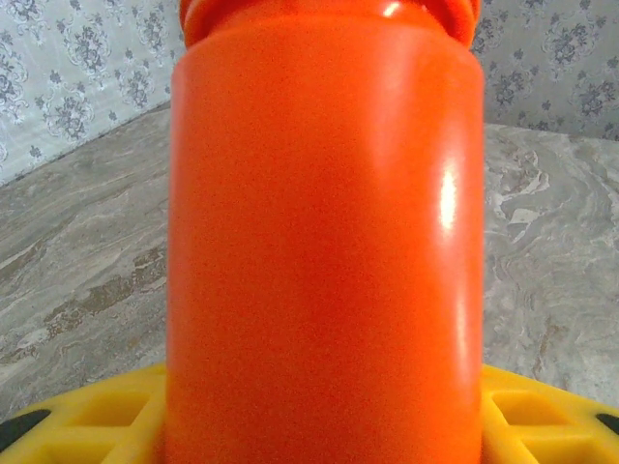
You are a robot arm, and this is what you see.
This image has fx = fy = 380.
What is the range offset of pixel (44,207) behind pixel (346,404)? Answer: About 315 millimeters
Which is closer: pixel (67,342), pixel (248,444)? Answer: Pixel (248,444)
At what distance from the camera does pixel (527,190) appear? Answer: About 392 millimeters
